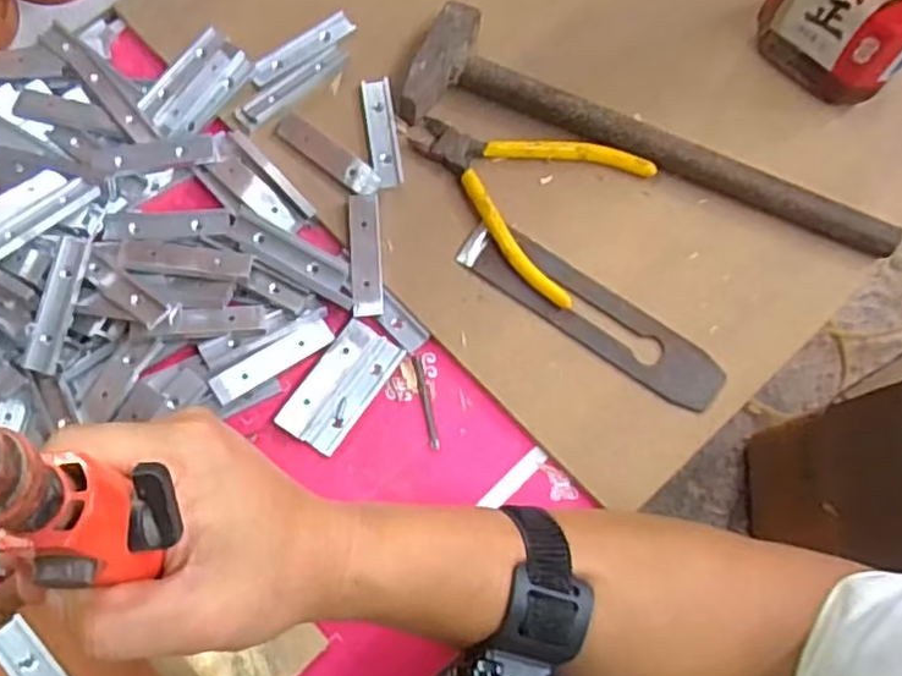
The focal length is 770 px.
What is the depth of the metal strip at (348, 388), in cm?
46.8
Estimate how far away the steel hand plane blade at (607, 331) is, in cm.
47.4
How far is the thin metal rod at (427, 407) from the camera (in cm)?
46.8
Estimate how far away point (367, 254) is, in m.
0.480
